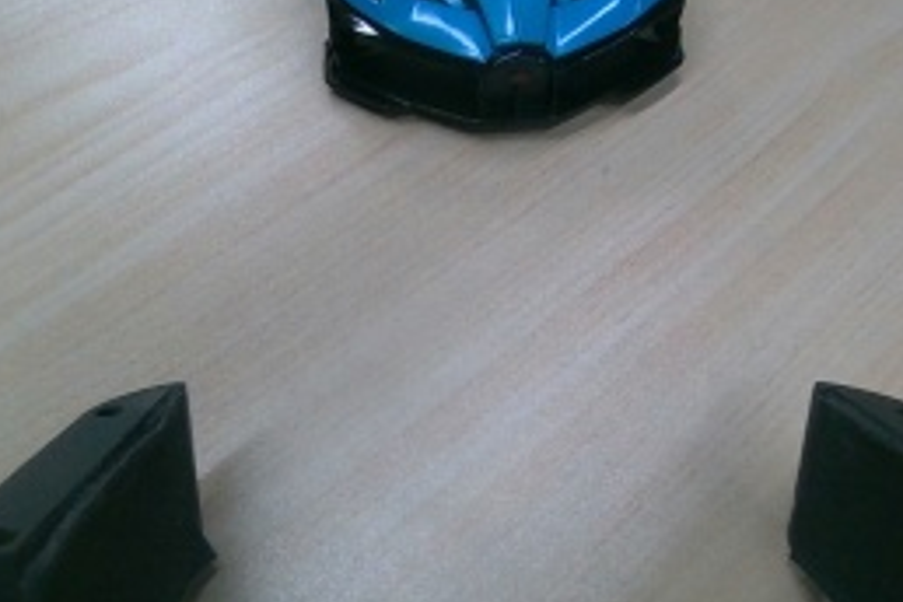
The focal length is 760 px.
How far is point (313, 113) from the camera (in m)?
0.14
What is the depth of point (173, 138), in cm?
13.9
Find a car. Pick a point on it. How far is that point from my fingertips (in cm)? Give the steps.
Where the fingertips would meet: pixel (489, 421), depth ≈ 11.2 cm
Car: pixel (474, 40), depth ≈ 12.8 cm
Forward = object depth - fingertip depth = 12.8 - 11.2 = 1.6 cm
Right of the fingertips ≈ -0.1 cm
Down from the fingertips ≈ -6.4 cm
Straight-line distance = √(forward² + right² + down²) = √(1.6² + (-0.1)² + (-6.4)²) = 6.6 cm
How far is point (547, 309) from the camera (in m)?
0.12
